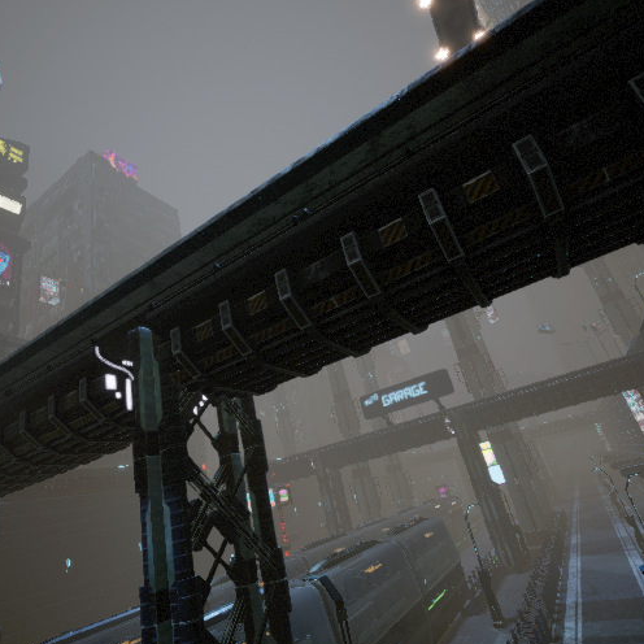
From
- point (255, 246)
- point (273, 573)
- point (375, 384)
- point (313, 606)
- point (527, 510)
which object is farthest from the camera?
point (375, 384)

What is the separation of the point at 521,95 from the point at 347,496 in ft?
226

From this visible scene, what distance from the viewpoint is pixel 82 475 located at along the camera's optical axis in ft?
108

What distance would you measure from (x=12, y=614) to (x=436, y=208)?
35335 millimetres

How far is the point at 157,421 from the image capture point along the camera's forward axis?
8.53 metres

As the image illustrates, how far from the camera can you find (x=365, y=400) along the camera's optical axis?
35.5m

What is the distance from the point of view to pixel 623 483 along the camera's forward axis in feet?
230

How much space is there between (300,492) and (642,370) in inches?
1653

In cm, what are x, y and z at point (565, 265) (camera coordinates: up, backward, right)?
(90, -687, 391)

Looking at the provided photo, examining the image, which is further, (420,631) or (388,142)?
(420,631)

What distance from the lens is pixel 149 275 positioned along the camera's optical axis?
26.2ft

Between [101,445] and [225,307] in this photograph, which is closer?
[225,307]

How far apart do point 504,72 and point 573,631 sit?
23.0 metres

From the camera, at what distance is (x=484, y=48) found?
533cm

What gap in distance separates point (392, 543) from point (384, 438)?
1485cm

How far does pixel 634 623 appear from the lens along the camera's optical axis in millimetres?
18079

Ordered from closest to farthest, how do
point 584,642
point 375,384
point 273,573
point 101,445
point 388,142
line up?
point 388,142
point 273,573
point 101,445
point 584,642
point 375,384

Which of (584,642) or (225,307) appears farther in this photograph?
(584,642)

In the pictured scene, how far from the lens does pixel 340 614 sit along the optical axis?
413 inches

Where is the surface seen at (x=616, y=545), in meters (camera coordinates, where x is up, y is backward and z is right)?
(-16.78, -31.60, 21.91)

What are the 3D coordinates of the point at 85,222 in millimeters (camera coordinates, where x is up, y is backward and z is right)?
(13781, -56910, -33082)

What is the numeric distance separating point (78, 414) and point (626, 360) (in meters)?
32.9

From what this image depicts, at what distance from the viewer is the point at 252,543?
29.2 feet
